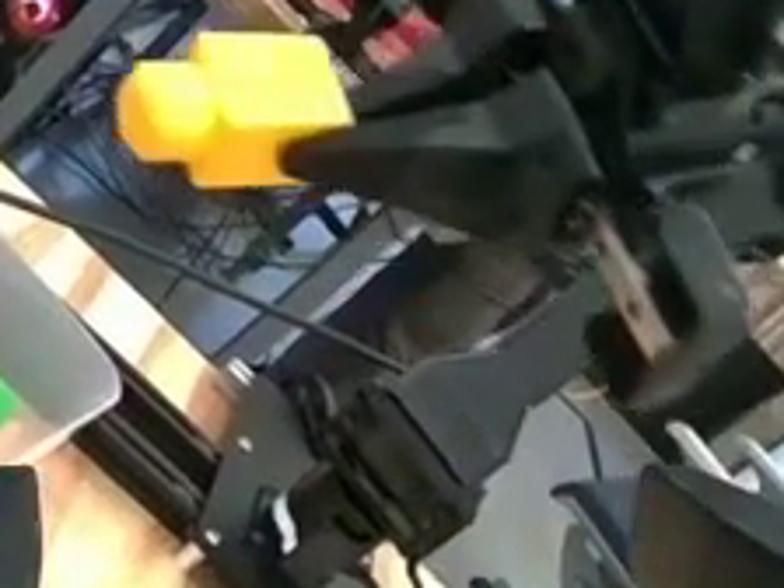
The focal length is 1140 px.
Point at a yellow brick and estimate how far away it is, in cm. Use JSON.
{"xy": [225, 103], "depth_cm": 31.0}
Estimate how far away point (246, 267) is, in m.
2.826
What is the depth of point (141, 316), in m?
0.766
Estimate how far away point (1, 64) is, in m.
2.333
